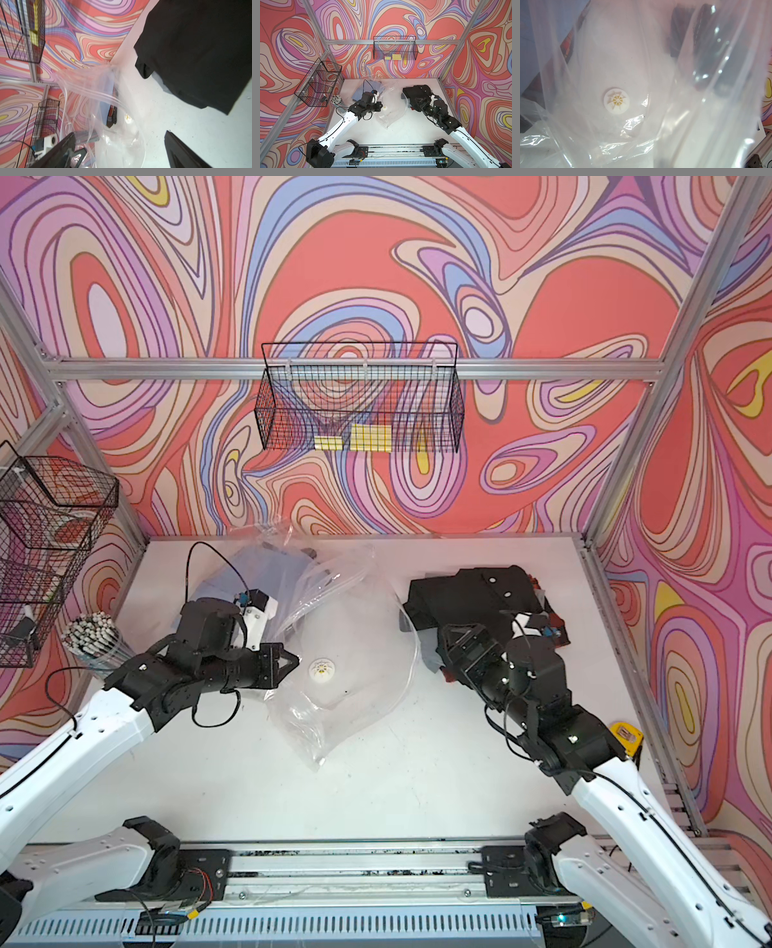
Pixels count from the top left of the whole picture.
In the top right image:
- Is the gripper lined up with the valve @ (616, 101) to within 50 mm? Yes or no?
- No.
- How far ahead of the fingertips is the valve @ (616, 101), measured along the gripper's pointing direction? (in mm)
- Roughly 176 mm.
